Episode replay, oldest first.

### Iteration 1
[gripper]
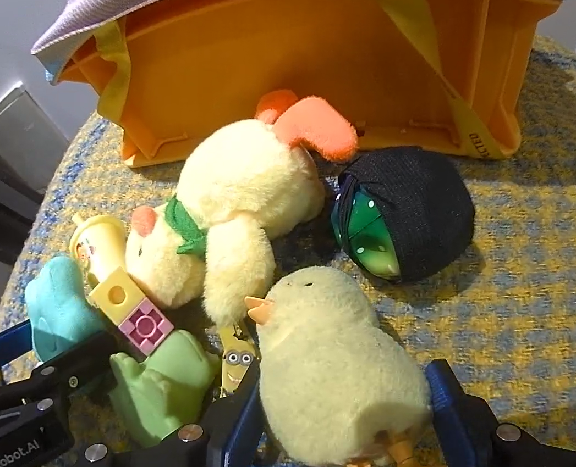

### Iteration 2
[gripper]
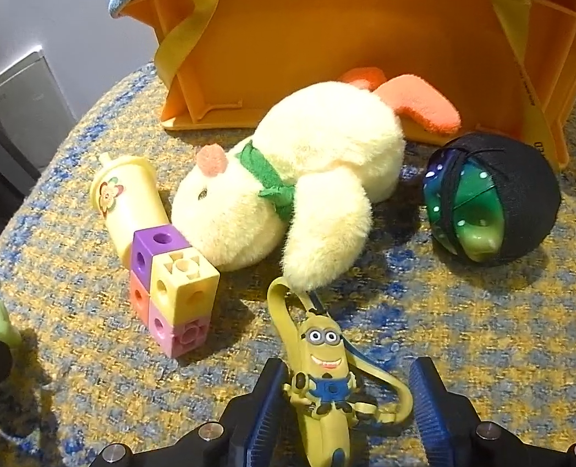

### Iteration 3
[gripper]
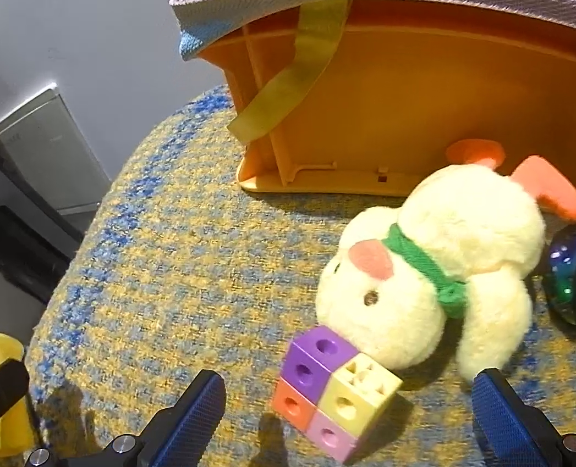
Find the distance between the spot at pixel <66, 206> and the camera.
The depth is 738mm.

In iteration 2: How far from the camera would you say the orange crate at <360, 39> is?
160mm or so.

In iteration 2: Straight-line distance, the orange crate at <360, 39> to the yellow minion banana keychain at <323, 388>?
My estimate is 170mm.

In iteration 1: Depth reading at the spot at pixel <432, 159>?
About 125mm.

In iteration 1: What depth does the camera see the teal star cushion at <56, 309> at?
136mm.

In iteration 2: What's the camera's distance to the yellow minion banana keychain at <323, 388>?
I'd estimate 94mm.

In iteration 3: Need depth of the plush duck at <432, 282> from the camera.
I'd say 119mm.

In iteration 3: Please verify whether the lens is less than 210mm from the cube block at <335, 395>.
Yes.

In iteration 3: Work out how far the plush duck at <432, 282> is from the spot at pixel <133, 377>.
Just about 159mm.

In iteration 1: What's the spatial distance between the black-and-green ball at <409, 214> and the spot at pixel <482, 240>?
Roughly 65mm in a straight line.

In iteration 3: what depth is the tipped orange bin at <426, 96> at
Around 153mm.

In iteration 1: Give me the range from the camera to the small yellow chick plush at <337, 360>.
The depth is 89mm.

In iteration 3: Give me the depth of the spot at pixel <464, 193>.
Estimated at 124mm.

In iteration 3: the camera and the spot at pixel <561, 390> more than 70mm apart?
Yes.

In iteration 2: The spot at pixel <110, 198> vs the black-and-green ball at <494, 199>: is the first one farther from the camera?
Yes.

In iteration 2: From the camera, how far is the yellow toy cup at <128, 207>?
That's 155mm.

